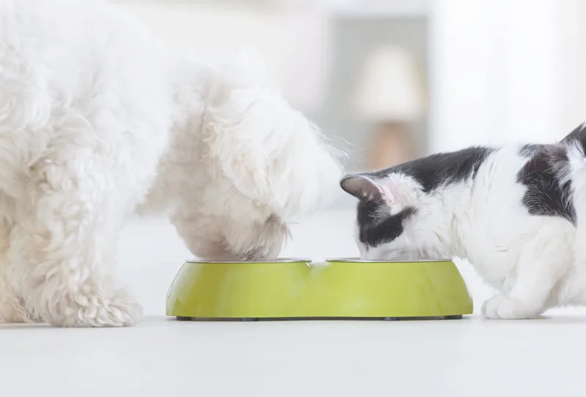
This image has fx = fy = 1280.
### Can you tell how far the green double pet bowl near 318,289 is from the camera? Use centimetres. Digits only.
144

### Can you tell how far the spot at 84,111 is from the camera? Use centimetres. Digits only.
133

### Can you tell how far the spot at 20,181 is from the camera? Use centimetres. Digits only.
134

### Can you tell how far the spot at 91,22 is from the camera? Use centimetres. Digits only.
138

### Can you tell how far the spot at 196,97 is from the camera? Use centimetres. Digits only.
146

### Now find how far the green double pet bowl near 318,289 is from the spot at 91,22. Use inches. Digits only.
15

